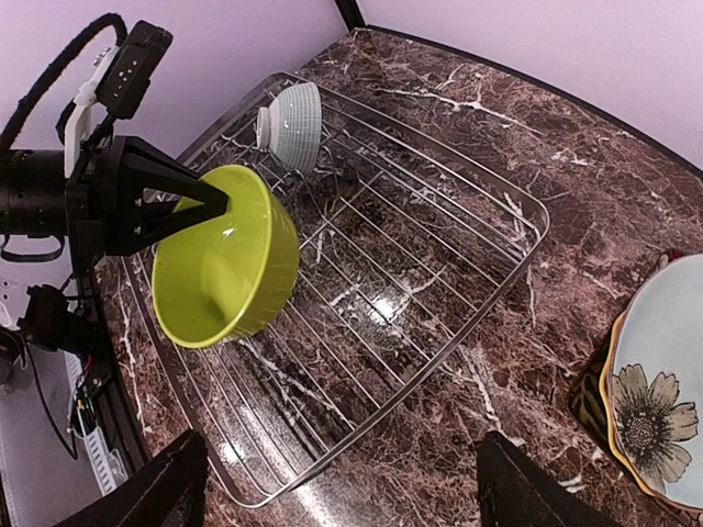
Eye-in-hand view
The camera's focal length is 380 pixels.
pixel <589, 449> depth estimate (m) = 0.243
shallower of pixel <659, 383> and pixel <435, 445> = pixel <659, 383>
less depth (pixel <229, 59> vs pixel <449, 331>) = pixel <449, 331>
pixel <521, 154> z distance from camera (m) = 0.392
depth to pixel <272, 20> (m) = 0.597
